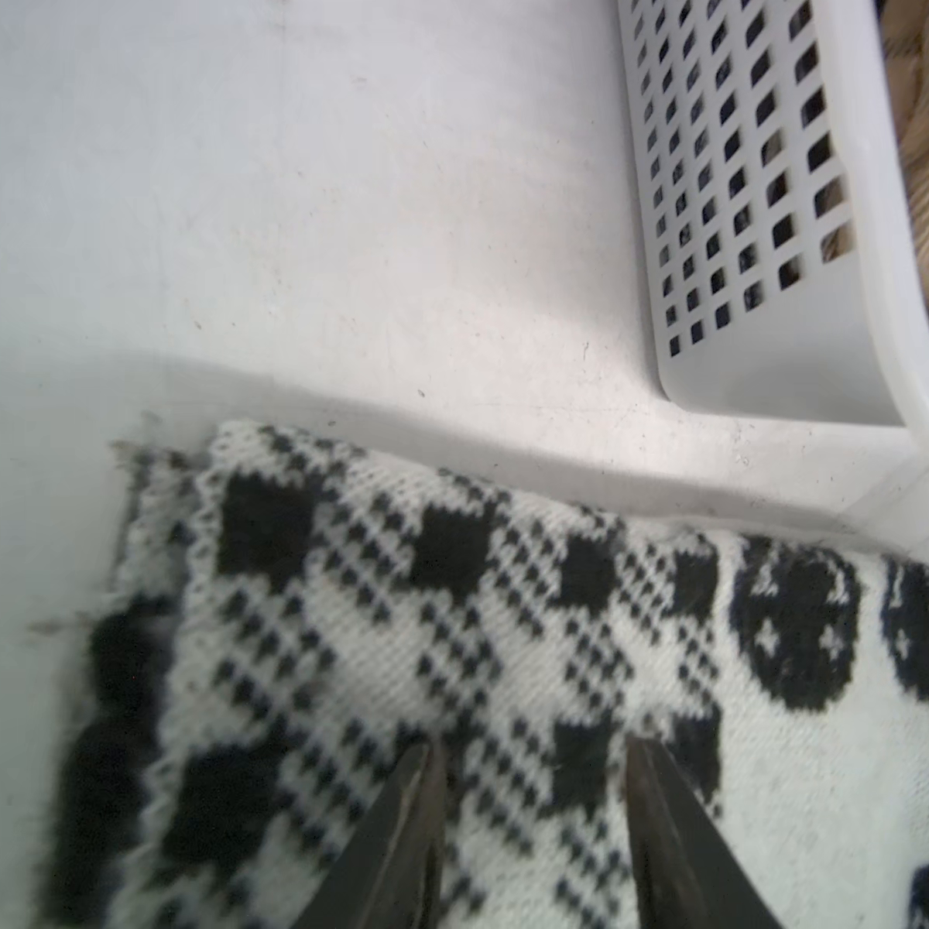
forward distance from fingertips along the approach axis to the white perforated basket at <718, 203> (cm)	11.0
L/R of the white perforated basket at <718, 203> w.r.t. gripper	right
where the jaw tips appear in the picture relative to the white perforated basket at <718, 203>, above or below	below
